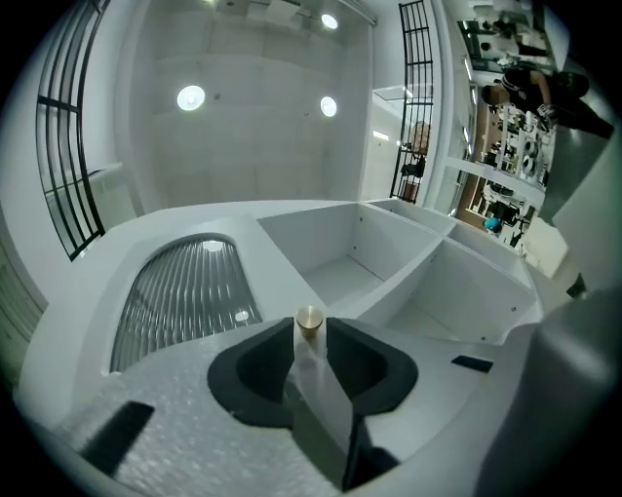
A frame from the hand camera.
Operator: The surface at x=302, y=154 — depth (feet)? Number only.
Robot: 10.8
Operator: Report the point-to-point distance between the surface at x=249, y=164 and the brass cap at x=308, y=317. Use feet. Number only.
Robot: 12.0
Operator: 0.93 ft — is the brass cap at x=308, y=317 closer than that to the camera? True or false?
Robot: True
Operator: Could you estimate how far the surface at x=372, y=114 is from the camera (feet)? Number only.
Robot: 9.5
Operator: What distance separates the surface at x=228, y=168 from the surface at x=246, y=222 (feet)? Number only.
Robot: 11.3
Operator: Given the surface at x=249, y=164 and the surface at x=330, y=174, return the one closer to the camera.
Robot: surface at x=249, y=164
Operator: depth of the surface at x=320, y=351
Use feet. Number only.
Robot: 0.4
